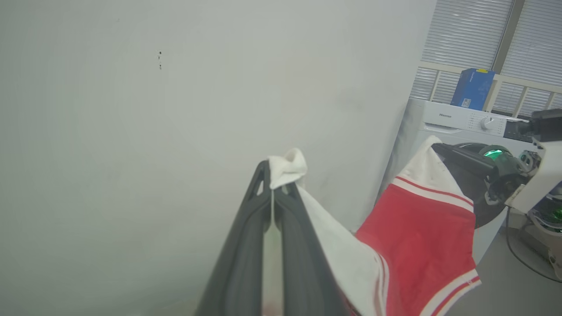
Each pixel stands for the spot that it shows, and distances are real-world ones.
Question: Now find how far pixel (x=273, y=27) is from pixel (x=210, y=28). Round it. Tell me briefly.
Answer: Pixel (x=210, y=28) and pixel (x=273, y=27) are 0.16 meters apart.

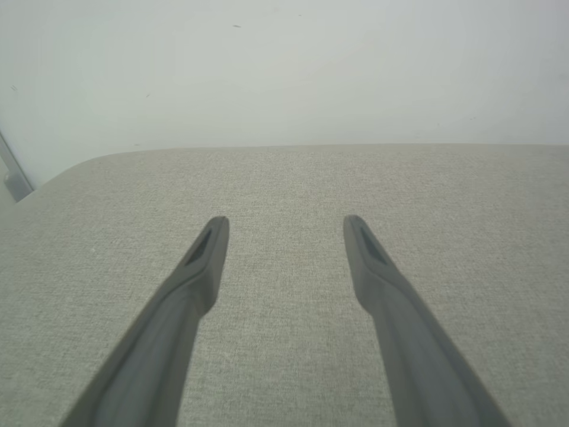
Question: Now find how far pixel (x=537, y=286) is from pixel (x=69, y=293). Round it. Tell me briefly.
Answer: Pixel (x=69, y=293) and pixel (x=537, y=286) are 0.37 meters apart.

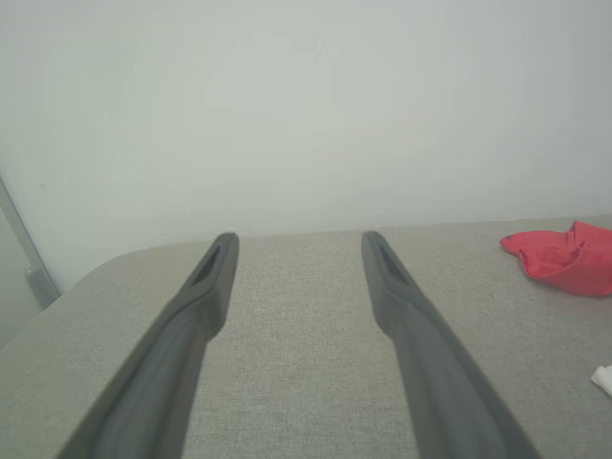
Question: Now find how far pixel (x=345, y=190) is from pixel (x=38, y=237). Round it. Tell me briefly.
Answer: Pixel (x=38, y=237) and pixel (x=345, y=190) are 0.76 meters apart.

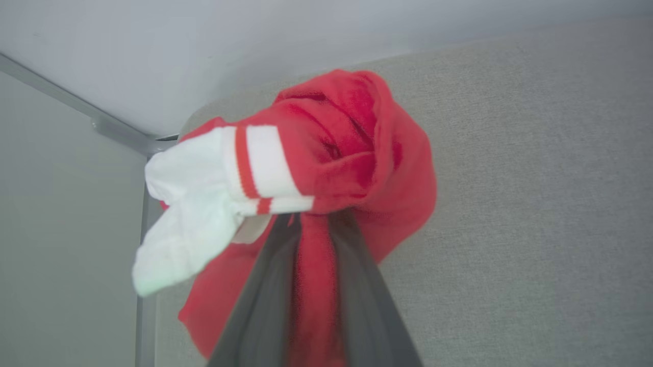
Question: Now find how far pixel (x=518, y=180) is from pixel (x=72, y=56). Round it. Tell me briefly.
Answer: Pixel (x=72, y=56) and pixel (x=518, y=180) are 0.74 meters apart.

